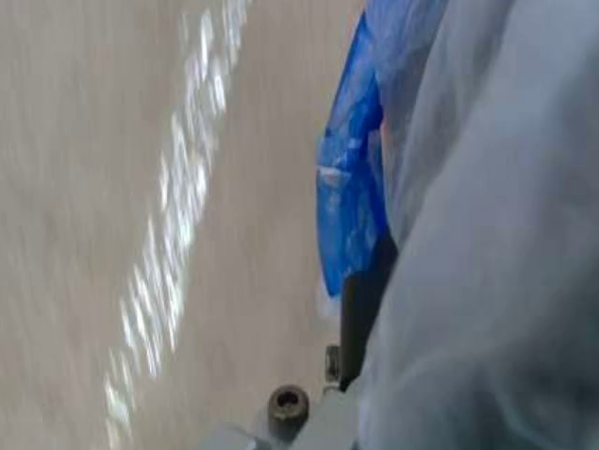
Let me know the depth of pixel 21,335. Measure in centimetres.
38.1 cm
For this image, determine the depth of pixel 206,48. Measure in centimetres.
38.5 cm
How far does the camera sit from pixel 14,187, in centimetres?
37.9 cm
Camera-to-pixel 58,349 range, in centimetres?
38.3 cm
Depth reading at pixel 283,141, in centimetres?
39.0 cm
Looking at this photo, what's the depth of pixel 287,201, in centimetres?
39.2 cm
